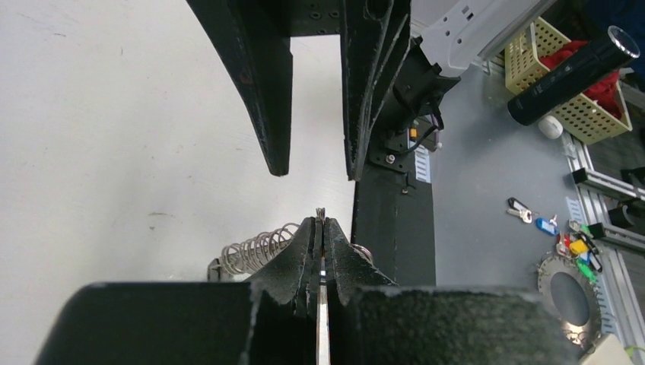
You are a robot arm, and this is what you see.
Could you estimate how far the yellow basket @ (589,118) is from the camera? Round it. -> approx. 0.72 meters
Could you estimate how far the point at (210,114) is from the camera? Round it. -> approx. 0.44 meters
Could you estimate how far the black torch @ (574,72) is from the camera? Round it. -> approx. 0.59 meters
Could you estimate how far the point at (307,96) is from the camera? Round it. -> approx. 0.51 meters
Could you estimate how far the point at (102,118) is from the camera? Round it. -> approx. 0.38 meters
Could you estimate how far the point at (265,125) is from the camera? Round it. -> approx. 0.15 meters
